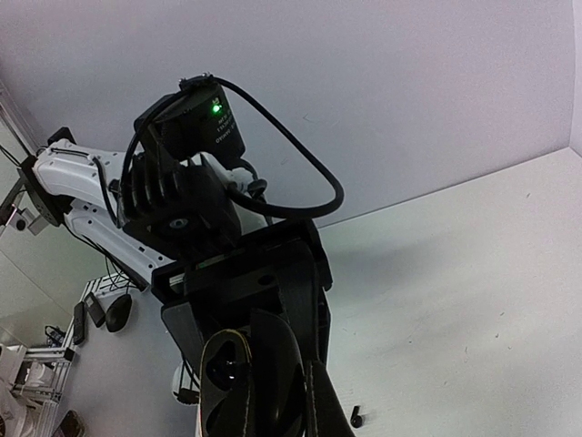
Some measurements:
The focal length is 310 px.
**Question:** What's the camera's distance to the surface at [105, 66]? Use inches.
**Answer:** 15.9

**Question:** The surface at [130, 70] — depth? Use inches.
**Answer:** 16.4

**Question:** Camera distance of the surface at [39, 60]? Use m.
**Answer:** 0.376

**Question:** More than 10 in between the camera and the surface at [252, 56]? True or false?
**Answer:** true

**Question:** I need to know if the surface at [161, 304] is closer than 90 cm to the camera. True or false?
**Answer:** true

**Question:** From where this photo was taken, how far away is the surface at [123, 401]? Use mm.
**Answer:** 472

